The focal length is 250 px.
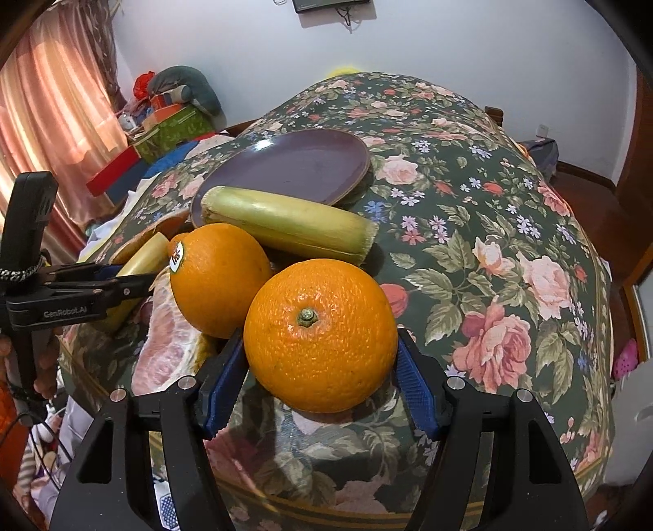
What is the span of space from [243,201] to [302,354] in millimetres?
105

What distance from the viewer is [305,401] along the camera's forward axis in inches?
3.30

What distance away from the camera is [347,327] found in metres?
0.085

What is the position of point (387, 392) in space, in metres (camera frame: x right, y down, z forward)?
(0.033, 0.059, 0.110)

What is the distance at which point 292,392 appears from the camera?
0.084 m

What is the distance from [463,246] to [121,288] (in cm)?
25.3

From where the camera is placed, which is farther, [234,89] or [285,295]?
[234,89]

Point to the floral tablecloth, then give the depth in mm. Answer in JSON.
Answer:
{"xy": [490, 213], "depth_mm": 181}

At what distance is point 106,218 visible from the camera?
858mm

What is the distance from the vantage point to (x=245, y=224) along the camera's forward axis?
0.488 feet

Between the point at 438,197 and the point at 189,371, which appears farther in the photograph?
the point at 438,197

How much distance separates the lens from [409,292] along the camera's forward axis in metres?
0.146

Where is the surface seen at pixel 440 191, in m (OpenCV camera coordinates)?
(0.109, -0.071, 0.200)

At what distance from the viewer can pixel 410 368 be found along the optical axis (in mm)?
84

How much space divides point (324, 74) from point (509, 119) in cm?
113.7

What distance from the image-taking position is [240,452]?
0.095 meters

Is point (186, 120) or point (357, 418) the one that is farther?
point (186, 120)

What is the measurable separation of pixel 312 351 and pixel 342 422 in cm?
4.9
